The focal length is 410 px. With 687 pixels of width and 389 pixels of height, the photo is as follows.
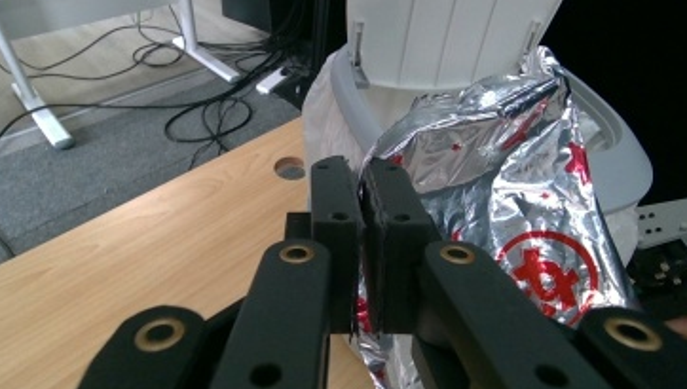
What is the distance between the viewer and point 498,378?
5.1 centimetres

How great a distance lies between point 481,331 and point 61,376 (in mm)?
419

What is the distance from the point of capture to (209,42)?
2072mm

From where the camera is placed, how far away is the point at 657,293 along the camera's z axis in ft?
1.249

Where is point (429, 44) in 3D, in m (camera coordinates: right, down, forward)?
(0.065, -0.113, 0.313)

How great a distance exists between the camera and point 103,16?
1619 mm

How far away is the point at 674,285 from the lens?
1.221 feet

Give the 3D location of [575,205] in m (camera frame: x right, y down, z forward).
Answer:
(0.069, 0.003, 0.125)

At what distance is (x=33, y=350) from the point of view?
35.9 centimetres

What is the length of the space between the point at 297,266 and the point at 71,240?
48.3cm

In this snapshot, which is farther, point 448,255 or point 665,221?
point 665,221

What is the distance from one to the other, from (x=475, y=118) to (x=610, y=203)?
14.1 cm

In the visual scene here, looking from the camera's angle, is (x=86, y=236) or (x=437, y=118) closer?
(x=437, y=118)

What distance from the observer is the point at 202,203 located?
1.673 ft

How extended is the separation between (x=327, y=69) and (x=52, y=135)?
1.503 meters

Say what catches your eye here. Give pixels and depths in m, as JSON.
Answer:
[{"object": "foil bag", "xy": [511, 169], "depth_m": 0.132}, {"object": "tabletop", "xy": [289, 167], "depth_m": 0.584}]

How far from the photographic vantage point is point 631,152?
0.829ft
